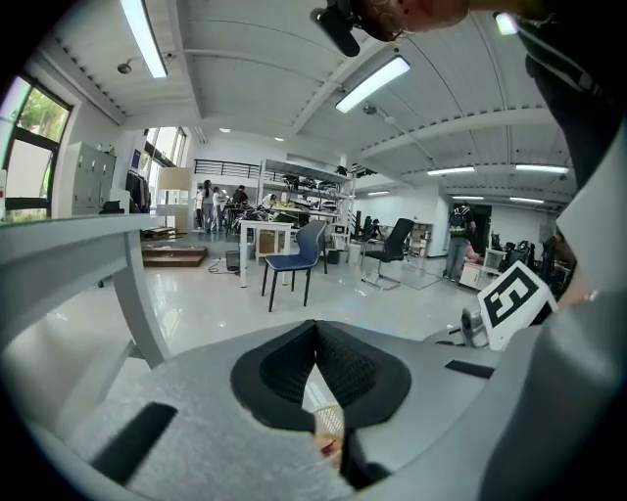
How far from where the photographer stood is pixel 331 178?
124.58 inches

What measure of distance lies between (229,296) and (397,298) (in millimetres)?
1995

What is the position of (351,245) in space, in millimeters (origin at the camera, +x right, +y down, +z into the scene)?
(829, -65, 3260)

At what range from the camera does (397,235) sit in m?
1.878

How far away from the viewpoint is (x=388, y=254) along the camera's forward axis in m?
1.903

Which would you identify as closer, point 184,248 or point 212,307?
point 212,307

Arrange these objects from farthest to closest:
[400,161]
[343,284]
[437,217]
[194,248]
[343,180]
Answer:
[437,217] > [400,161] > [343,180] > [194,248] > [343,284]

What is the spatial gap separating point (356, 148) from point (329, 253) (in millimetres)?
2953

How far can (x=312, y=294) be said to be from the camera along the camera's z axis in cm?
169.5

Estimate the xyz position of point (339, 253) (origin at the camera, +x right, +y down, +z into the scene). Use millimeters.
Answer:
(539, 127, 3128)

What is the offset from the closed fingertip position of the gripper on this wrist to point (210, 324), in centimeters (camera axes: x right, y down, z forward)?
(-82.0, 54.5, 83.1)

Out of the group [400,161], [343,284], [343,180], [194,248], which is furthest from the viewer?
[400,161]

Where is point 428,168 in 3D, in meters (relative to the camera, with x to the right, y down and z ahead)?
(3.563, -2.477, 3.607)

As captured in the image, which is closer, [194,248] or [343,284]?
[343,284]

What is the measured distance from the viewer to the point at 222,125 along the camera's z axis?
2.196 meters

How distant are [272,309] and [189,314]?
747mm

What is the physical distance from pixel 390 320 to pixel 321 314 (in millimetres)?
673

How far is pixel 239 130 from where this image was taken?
2397 millimetres

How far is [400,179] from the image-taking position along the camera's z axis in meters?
4.512

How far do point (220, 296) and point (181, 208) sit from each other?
3880 mm

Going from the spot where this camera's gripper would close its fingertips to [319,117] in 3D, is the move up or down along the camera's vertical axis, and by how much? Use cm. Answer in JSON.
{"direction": "up", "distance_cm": 264.9}

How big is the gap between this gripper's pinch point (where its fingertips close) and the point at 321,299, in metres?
1.566

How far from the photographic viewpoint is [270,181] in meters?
2.423

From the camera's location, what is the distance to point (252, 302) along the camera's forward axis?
1.344 meters

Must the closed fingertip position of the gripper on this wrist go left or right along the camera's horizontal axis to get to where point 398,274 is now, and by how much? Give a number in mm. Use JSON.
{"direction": "right", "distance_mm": 1678}

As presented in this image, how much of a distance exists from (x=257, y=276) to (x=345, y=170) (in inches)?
121.04

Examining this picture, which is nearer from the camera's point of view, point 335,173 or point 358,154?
point 335,173
